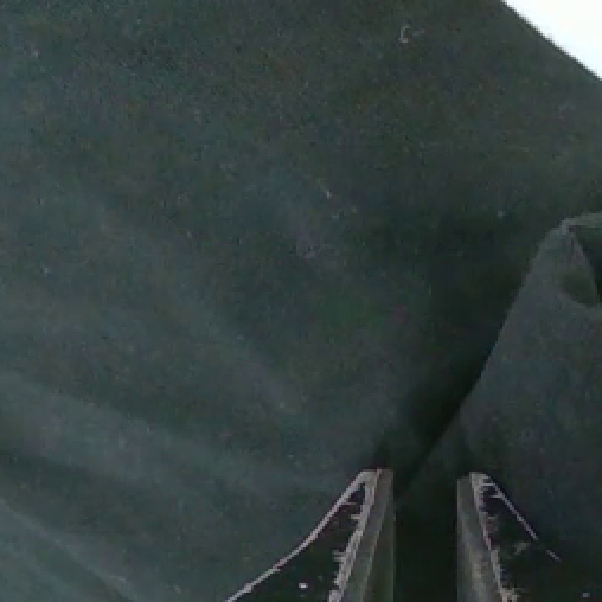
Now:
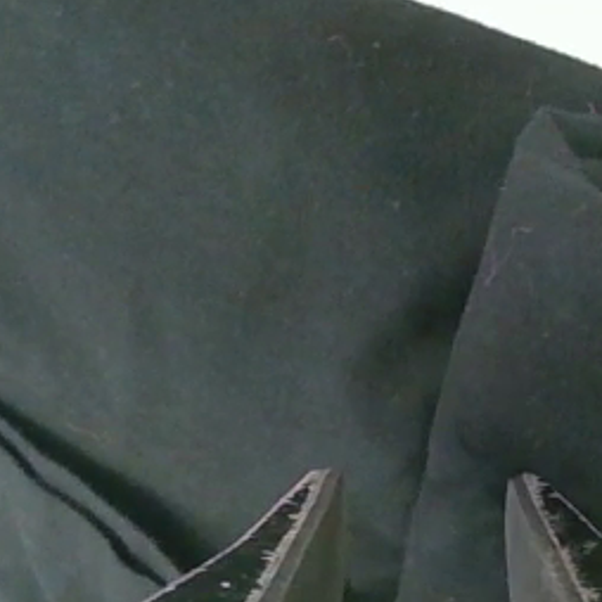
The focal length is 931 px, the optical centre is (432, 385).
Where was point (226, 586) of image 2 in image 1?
on the gripper
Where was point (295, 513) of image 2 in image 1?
on the gripper
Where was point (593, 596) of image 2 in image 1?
on the gripper
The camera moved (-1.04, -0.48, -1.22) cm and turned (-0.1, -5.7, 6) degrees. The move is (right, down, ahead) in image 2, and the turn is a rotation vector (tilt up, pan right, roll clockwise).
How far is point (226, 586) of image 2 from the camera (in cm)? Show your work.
In image 1: it moves with the camera, so can't triangulate
Depth: about 9.6 cm
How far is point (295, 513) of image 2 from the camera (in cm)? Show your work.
In image 1: it moves with the camera, so can't triangulate
Depth: about 12.2 cm
